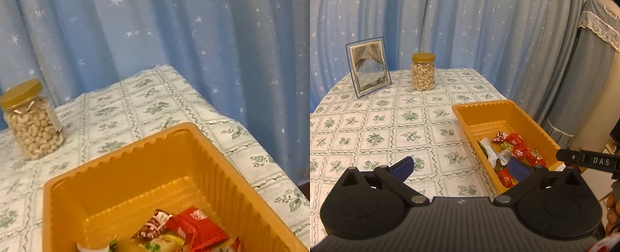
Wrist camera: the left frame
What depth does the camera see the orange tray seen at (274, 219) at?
0.238 m.
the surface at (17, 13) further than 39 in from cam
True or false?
False.
